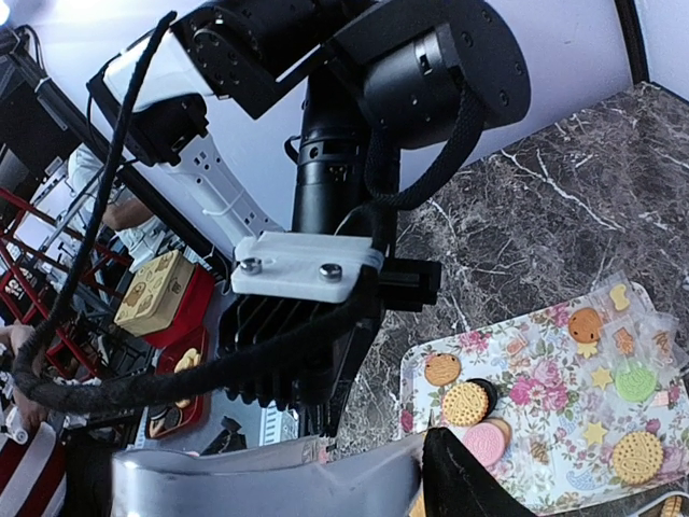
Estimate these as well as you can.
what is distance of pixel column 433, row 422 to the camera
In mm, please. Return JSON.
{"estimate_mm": 362}
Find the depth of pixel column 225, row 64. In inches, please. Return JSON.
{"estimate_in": 6.2}
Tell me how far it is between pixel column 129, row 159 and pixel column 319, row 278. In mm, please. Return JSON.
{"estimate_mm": 676}
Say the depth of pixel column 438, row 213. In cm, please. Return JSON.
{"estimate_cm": 58.4}
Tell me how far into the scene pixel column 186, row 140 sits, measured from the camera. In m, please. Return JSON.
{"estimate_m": 0.373}
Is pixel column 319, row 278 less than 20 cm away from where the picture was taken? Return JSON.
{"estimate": true}
